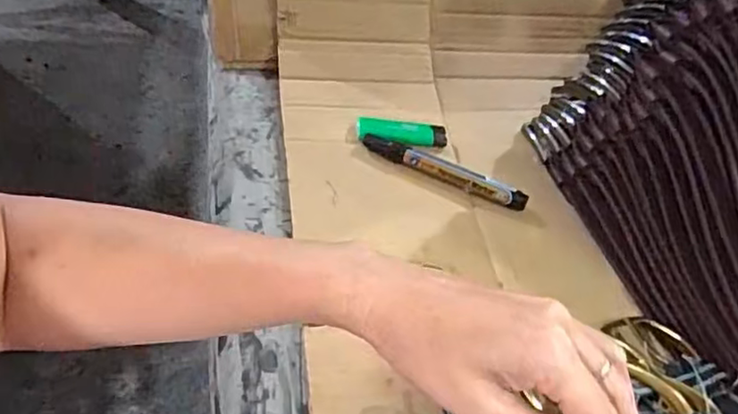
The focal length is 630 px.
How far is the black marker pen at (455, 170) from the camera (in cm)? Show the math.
Opposite edges: (362, 138), (526, 205)
Real span parallel to the image plane ~ 14.9 cm
Span in the image = sqrt((526 - 362)**2 + (205 - 138)**2) = 177 px
Depth = focal length * real span / span in the image = 630 * 14.9 / 177 = 53.0 cm
